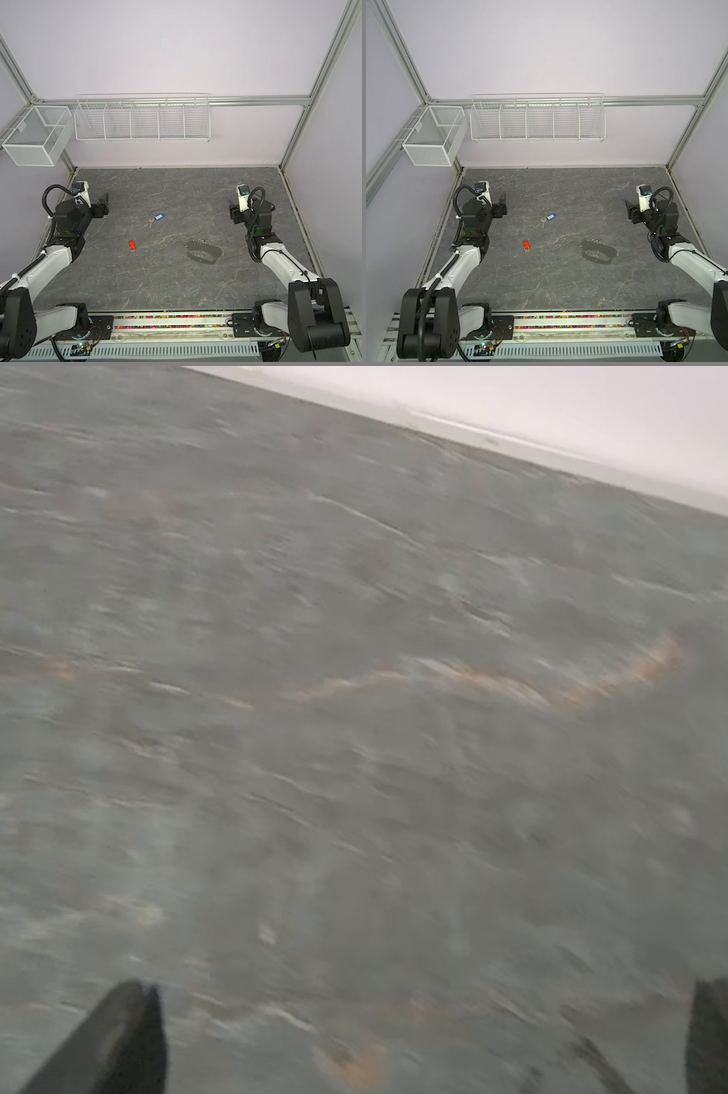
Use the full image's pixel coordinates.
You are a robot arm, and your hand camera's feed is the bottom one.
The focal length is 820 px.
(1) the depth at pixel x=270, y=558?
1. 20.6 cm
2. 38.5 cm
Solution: 2.
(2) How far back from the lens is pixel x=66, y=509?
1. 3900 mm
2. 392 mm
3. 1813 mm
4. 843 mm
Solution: 2.
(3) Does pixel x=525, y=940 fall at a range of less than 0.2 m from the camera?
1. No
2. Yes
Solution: 1.
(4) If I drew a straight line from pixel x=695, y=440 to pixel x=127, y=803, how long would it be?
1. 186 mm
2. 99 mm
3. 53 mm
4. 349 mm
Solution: 4.
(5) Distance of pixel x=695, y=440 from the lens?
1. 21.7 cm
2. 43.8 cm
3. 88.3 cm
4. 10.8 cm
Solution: 2.
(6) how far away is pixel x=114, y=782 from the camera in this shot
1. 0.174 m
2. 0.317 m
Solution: 2.
